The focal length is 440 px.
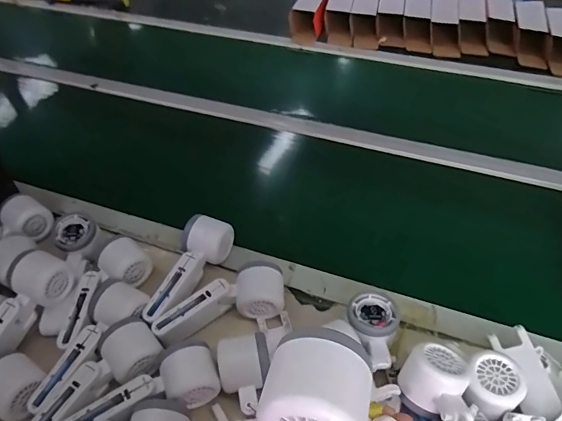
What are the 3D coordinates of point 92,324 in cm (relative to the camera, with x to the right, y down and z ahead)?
(-21.7, 13.1, 48.8)

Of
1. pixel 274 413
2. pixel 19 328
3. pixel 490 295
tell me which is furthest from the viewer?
pixel 490 295

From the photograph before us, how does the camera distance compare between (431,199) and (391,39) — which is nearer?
(431,199)

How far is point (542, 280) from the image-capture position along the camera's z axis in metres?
0.604

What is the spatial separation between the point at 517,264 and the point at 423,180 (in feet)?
0.571

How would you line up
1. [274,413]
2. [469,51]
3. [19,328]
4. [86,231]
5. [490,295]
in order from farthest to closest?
[469,51]
[490,295]
[86,231]
[19,328]
[274,413]

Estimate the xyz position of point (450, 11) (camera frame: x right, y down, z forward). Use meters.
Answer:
(0.386, -0.452, 1.050)

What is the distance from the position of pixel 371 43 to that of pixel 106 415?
958mm

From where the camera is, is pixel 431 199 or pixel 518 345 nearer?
pixel 518 345

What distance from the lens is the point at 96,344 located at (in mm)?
468

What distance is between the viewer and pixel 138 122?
948 mm

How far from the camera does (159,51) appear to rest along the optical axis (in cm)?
112.3

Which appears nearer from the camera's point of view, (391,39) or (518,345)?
(518,345)

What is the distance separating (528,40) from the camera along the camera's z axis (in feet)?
3.254

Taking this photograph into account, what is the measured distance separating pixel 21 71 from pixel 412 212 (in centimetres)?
95.4

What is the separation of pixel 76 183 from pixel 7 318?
1.482ft

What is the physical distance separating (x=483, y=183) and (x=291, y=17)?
25.63 inches

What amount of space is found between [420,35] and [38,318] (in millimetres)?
971

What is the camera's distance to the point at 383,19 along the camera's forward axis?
1.064m

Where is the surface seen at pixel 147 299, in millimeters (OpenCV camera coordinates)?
(-160, 107, 511)

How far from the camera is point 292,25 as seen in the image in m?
1.070

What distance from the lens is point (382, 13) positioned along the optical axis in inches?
41.92

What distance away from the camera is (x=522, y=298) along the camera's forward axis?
60.9 centimetres
